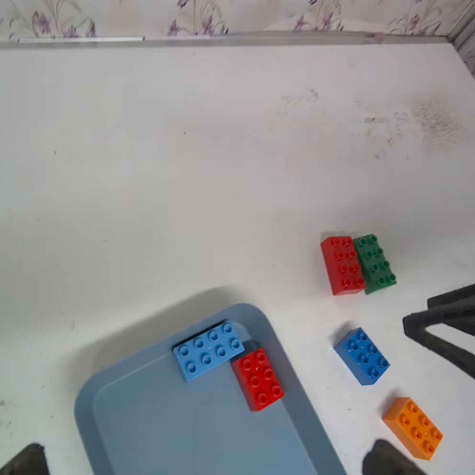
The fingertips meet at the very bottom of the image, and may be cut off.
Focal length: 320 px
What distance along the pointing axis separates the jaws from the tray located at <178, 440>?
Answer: Close to 0.14 m.
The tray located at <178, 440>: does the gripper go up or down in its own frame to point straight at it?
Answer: You'd move down.
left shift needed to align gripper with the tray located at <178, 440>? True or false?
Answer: true
